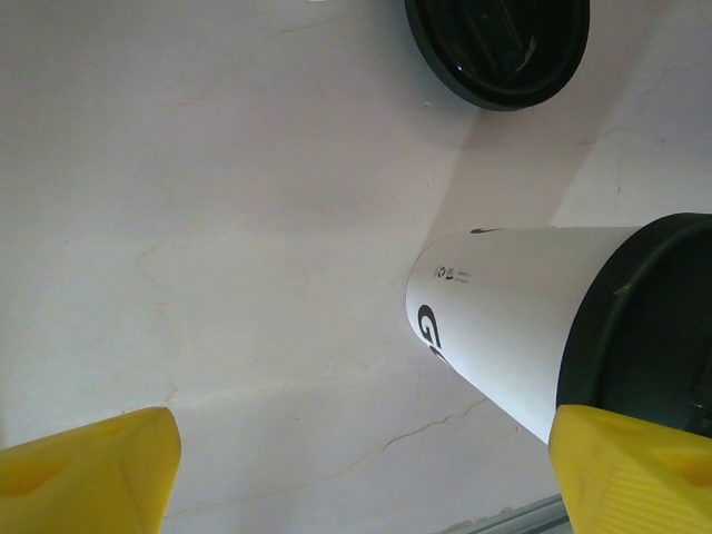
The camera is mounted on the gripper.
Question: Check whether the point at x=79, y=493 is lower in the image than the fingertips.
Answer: yes

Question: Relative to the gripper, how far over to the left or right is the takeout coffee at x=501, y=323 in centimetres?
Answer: 4.4 right

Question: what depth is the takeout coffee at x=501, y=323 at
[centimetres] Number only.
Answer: 14.0

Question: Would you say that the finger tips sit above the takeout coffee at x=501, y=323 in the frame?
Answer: no

